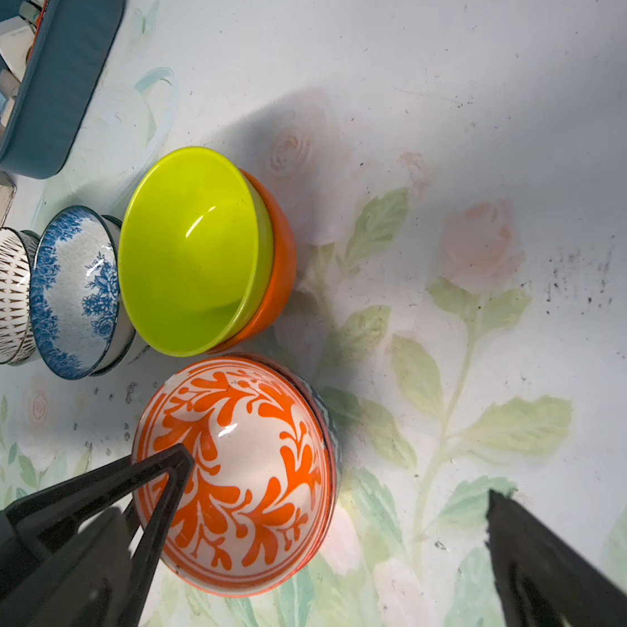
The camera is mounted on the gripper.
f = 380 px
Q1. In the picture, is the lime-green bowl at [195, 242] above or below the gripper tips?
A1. above

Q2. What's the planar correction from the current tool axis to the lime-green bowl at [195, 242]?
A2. left by 0.074 metres and up by 0.005 metres

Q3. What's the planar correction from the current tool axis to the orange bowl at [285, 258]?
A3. left by 0.010 metres and up by 0.010 metres

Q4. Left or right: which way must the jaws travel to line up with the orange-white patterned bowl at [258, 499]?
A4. left

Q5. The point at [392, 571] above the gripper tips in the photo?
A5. no

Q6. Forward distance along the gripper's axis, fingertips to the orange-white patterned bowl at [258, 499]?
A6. 0.087 metres

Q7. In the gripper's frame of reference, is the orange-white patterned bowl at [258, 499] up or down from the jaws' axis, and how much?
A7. down by 0.107 metres

